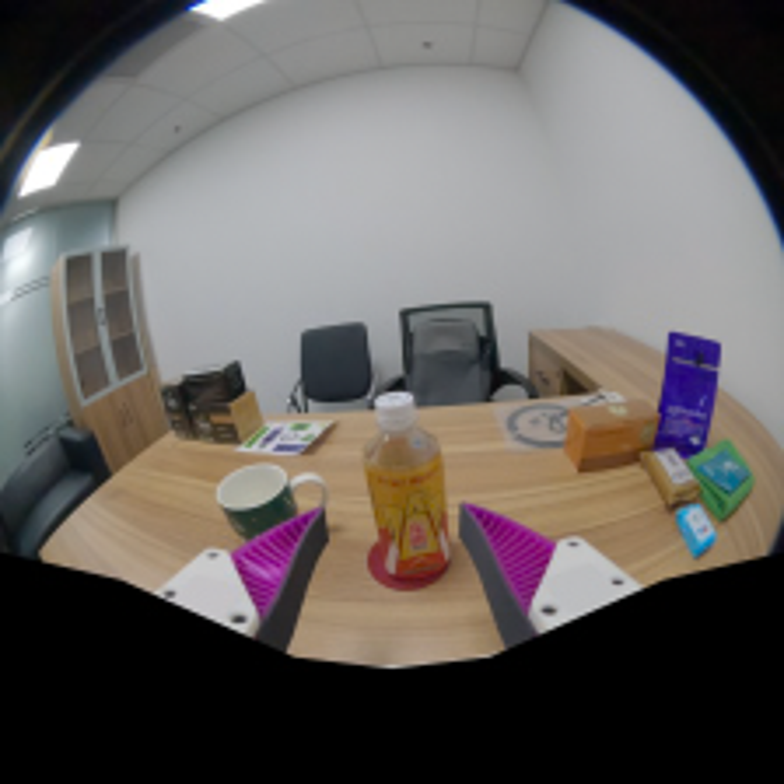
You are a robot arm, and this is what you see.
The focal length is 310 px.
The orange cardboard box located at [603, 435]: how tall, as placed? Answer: 7.8cm.
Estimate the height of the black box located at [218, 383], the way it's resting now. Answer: 17.2cm.
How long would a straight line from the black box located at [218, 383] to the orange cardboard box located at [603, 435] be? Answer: 69.3cm.
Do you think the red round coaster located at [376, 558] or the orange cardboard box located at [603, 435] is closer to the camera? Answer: The red round coaster.
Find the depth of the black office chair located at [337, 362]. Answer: 150.3cm.
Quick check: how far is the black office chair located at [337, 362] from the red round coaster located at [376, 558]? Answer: 127.3cm.
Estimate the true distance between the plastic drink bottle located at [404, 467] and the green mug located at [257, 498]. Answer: 23.1cm.
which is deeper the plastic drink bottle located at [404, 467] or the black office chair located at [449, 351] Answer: The black office chair.
